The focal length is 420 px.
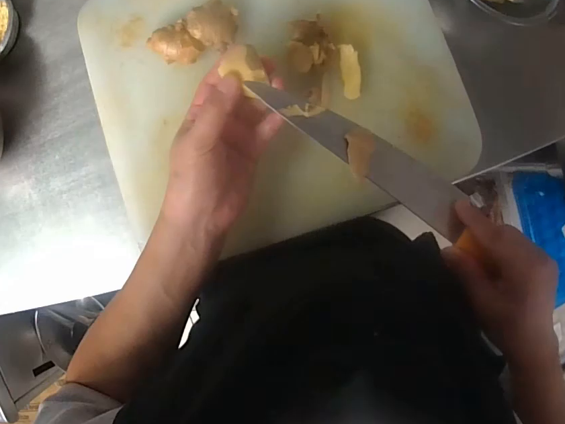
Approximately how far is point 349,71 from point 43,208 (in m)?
0.406

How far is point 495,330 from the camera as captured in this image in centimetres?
30.4

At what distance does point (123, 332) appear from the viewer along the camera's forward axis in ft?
1.119

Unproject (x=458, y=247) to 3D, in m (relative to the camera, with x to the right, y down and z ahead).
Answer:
(0.152, 0.033, 0.335)

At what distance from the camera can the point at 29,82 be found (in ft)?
1.493

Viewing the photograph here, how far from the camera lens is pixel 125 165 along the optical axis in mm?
430

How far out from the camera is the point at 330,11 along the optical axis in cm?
40.4

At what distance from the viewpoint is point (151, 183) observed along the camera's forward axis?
0.432 metres

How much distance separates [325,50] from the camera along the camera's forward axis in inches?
15.88

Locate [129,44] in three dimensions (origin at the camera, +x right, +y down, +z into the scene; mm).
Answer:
(-171, -187, 415)

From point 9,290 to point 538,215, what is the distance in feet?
2.940

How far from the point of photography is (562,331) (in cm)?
74.7

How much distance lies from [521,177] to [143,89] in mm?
643

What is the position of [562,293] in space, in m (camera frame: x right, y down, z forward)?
(0.602, 0.190, 0.728)

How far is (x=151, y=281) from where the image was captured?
34.5 centimetres
